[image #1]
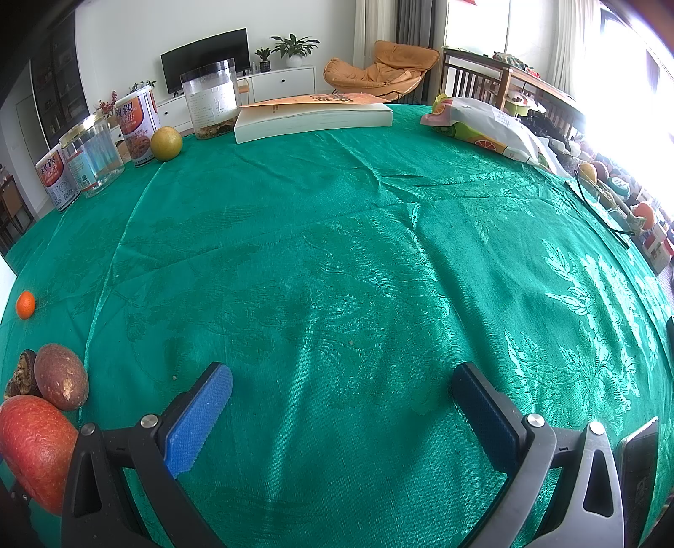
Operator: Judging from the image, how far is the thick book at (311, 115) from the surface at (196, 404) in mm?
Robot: About 320mm.
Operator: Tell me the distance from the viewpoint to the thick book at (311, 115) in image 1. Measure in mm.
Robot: Somewhere near 268mm.
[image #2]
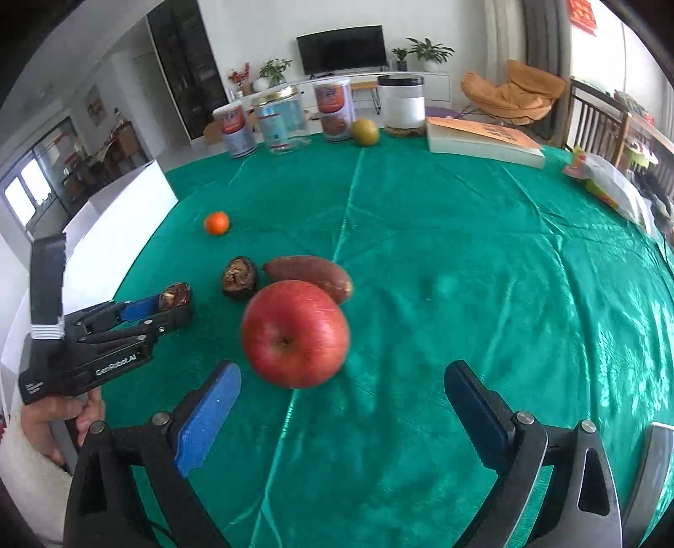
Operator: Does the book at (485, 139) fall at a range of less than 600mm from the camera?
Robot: yep
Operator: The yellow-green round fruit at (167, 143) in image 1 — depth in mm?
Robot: I'd estimate 248mm.
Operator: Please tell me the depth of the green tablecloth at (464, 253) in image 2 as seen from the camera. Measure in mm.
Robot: Roughly 222mm.
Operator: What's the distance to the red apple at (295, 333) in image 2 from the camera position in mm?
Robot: It's roughly 134mm from the lens.
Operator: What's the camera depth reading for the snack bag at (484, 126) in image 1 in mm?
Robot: The snack bag at (484, 126) in image 1 sits about 242mm away.
